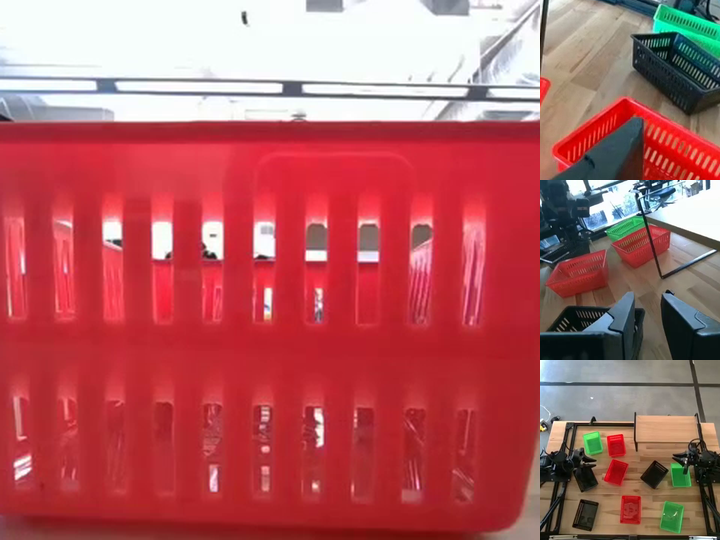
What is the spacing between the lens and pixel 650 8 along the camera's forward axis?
75.8cm

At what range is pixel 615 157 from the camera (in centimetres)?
7.5

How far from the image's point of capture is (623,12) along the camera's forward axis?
72.1 centimetres

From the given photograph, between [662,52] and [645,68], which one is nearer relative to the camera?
[645,68]

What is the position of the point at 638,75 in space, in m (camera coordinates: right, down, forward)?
(0.015, -0.023, 0.488)

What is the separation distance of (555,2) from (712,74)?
366 mm

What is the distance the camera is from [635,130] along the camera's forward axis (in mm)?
93

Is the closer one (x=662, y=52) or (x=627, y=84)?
(x=627, y=84)

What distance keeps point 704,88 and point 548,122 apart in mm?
275

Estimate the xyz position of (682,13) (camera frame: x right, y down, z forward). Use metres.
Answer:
(0.112, -0.162, 0.642)

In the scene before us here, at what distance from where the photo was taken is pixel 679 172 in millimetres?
314

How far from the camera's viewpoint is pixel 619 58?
521mm

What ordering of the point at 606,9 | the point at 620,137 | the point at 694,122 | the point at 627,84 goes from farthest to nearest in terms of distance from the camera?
the point at 606,9 → the point at 627,84 → the point at 694,122 → the point at 620,137

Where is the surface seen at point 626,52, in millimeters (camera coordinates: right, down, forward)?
(-5, -68, 550)

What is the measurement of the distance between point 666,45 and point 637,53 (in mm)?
82

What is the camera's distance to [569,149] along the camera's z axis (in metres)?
0.255

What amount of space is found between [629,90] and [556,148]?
8.61 inches

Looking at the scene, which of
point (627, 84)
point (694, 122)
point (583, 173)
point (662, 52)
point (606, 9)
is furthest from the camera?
point (606, 9)

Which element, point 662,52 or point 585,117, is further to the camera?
point 662,52

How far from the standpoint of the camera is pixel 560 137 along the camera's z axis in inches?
13.07

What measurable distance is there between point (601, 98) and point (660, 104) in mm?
86

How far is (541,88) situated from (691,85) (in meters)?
0.201

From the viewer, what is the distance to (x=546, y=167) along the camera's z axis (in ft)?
0.973
